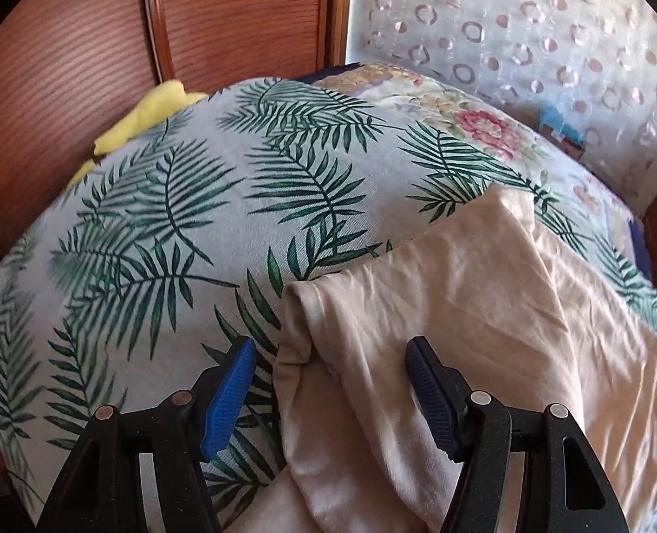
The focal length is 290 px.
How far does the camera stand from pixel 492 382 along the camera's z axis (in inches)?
4.06

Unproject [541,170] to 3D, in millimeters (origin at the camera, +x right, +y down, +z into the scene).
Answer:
(688, -315, 719)

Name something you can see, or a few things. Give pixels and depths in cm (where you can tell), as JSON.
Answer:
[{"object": "beige garment", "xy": [463, 319], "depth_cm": 12.0}, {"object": "palm-leaf bedspread", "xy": [156, 212]}]

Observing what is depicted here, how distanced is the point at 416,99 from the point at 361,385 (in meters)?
1.040

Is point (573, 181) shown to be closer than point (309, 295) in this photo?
No

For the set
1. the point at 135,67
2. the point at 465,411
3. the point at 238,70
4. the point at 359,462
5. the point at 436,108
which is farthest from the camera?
the point at 436,108

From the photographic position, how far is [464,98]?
955 millimetres

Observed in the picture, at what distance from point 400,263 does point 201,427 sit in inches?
4.25

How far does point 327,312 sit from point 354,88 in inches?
37.76

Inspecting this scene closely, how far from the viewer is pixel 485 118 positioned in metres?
0.869

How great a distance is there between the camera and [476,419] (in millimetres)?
65

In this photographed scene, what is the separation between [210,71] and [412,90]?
27.98 inches

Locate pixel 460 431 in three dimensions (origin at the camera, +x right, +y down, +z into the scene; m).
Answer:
(0.035, 0.044, 0.063)

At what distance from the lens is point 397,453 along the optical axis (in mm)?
89

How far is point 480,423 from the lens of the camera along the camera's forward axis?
0.062 metres

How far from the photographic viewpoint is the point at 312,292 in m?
0.116

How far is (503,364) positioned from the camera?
10.6 cm

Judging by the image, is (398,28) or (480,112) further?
(398,28)
